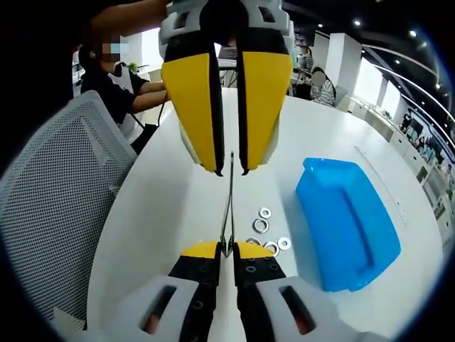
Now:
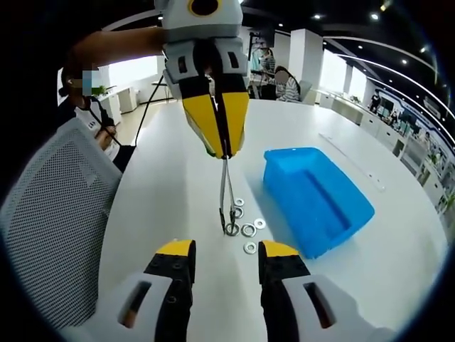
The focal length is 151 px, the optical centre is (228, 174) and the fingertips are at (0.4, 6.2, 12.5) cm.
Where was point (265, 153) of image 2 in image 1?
[305, 160]
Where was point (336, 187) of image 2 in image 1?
[369, 213]
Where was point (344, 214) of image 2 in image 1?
[371, 246]
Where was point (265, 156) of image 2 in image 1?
[304, 163]
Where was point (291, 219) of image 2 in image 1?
[319, 244]
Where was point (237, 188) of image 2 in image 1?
[266, 196]
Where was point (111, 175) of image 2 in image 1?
[124, 157]
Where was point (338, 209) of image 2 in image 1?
[366, 240]
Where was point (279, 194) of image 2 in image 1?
[311, 212]
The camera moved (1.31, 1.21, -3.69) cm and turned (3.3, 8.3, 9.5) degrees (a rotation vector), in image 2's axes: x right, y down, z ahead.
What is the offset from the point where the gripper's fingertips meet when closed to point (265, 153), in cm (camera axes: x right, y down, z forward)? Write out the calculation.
Match in image 1: (305, 160)
Lens distortion: too large to triangulate
Depth by eye ≈ 22.4 cm
Right of the camera ≈ 5.7 cm
Down from the camera ≈ -3.2 cm
Offset = (right, down, depth) − fingertips = (5.7, -3.2, 22.4) − (0.4, 6.2, 12.5) = (5.3, -9.4, 9.9) cm
Between the fingers? no
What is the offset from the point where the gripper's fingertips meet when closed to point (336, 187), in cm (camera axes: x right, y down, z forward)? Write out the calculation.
Match in image 1: (369, 213)
Lens distortion: too large to triangulate
Depth by eye ≈ 20.7 cm
Right of the camera ≈ 18.4 cm
Down from the camera ≈ 2.3 cm
Offset = (right, down, depth) − fingertips = (18.4, 2.3, 20.7) − (0.4, 6.2, 12.5) = (18.0, -3.9, 8.2) cm
Between the fingers? no
